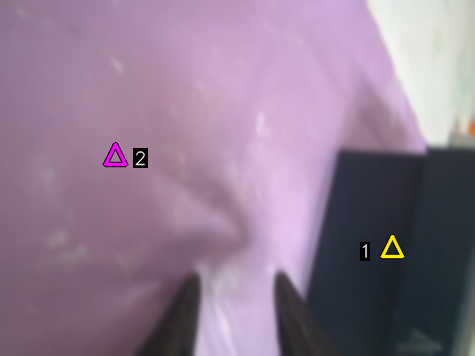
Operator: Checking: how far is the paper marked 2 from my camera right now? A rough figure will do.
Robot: 7 centimetres
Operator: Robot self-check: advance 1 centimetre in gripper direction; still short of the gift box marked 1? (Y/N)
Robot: Y
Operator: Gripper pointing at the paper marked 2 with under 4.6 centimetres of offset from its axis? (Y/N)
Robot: N
